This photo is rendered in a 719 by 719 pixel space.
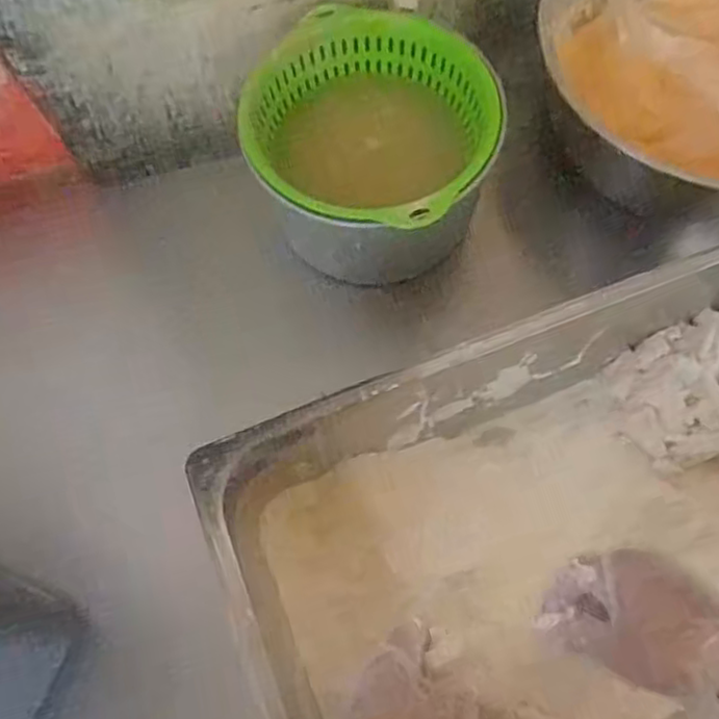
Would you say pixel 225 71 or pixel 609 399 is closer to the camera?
pixel 609 399

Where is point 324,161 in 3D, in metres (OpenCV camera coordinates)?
(-0.034, -0.192, 0.701)

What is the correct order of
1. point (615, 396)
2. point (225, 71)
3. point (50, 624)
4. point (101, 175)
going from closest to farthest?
point (50, 624), point (615, 396), point (225, 71), point (101, 175)

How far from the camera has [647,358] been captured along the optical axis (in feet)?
2.146

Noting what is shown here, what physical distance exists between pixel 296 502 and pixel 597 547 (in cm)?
26.7

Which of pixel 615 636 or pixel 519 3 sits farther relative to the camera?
pixel 519 3

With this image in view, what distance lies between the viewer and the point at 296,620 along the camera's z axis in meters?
0.586

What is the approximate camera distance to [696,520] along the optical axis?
635 mm

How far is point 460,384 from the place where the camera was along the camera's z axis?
0.596m

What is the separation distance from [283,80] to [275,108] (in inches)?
1.05

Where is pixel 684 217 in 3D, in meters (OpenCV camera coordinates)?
(0.343, -0.150, 0.753)

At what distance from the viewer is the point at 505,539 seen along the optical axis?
62.3 cm

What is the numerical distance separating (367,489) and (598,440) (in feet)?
0.729

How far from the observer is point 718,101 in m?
0.727

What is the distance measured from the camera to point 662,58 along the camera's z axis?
75.0 centimetres

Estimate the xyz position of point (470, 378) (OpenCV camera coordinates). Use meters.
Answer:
(0.093, 0.016, 0.605)

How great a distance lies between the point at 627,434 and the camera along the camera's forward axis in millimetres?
658

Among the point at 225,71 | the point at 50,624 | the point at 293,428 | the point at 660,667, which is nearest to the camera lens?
the point at 660,667

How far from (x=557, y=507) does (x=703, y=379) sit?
0.562 ft

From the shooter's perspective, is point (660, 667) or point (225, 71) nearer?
point (660, 667)

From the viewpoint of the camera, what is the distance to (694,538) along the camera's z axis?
631 mm

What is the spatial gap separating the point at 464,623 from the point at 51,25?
0.615 meters

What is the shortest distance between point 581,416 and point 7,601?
1.664 feet
